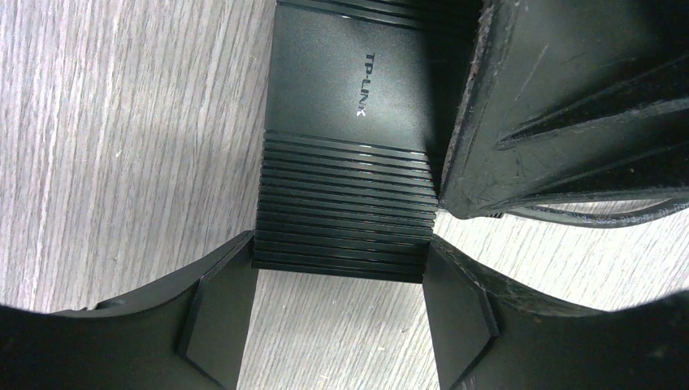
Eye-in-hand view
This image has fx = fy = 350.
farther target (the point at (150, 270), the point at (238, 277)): point at (150, 270)
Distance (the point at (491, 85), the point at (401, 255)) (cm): 6.9
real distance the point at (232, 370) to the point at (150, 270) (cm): 6.8
